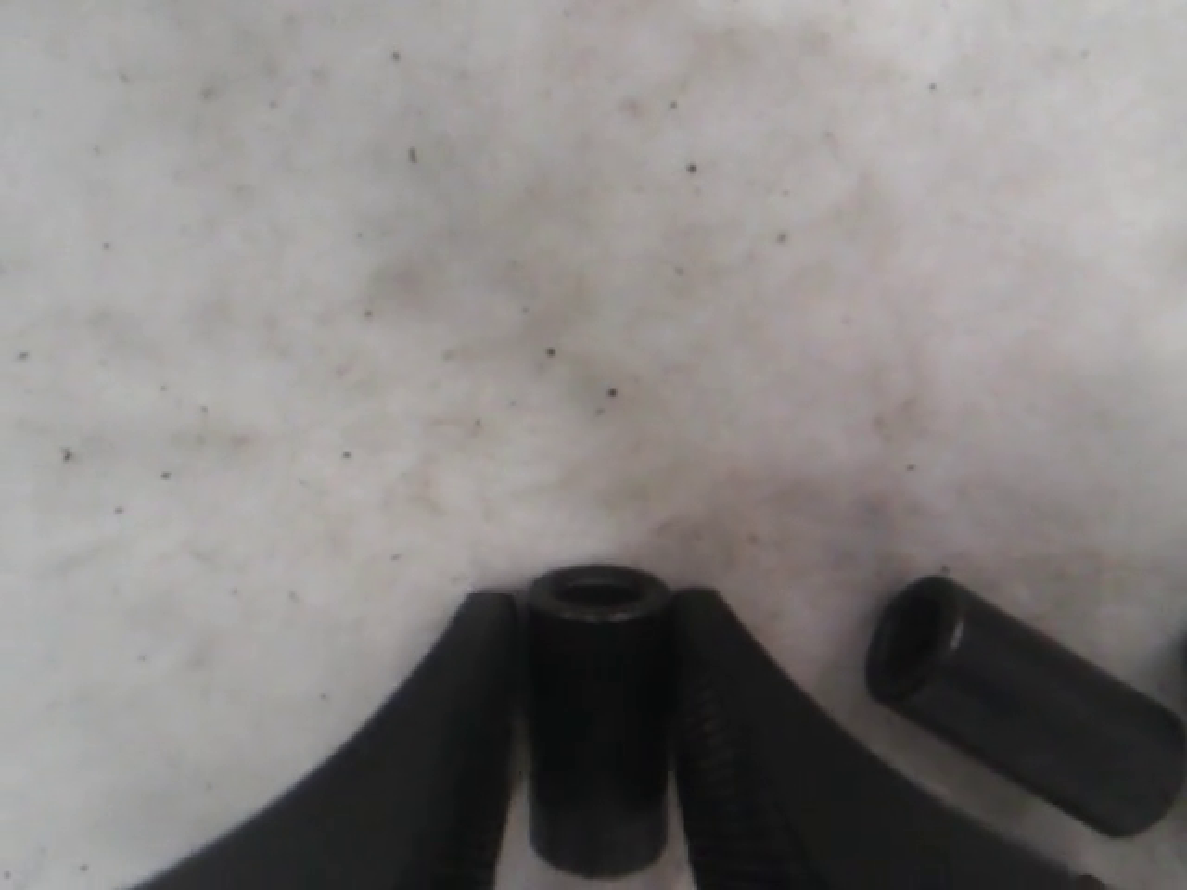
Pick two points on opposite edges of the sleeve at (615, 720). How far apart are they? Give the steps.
Actual size ≈ 1.8 cm
Endpoints: (527, 723), (671, 719)
Size in the image = √((671 − 527)² + (723 − 719)²) = 144 px
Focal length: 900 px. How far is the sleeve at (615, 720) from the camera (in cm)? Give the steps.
Depth = focal length × actual size ÷ size in the image = 900 × 1.8 ÷ 144 = 11.2 cm
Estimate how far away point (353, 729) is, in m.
0.124
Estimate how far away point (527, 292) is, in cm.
11.3
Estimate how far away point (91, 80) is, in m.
0.109
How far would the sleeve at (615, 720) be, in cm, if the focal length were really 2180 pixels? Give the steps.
Depth = focal length × actual size ÷ size in the image = 2180 × 1.8 ÷ 144 = 27.2 cm
